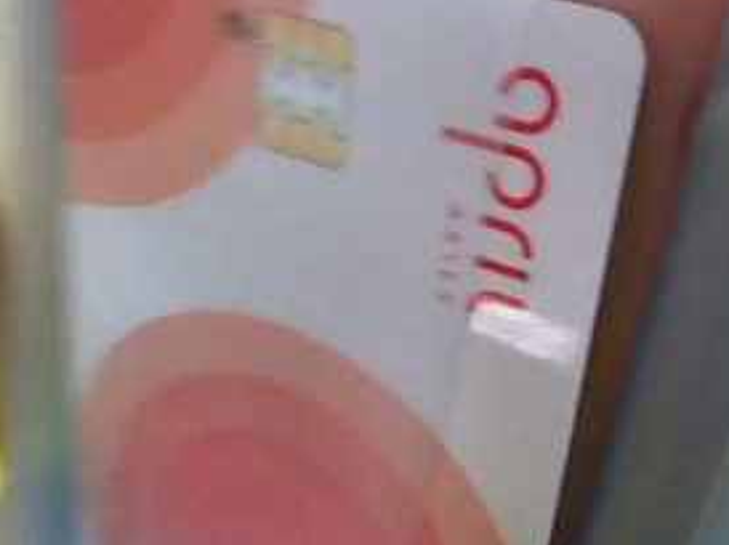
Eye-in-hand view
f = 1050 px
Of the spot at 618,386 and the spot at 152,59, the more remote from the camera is the spot at 152,59.
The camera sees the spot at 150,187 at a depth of 0.111 m.
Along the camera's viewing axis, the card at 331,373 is 0.102 m out.
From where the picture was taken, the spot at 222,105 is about 0.102 m away.
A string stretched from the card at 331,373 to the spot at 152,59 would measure 0.035 m.
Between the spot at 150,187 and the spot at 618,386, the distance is 0.053 m.
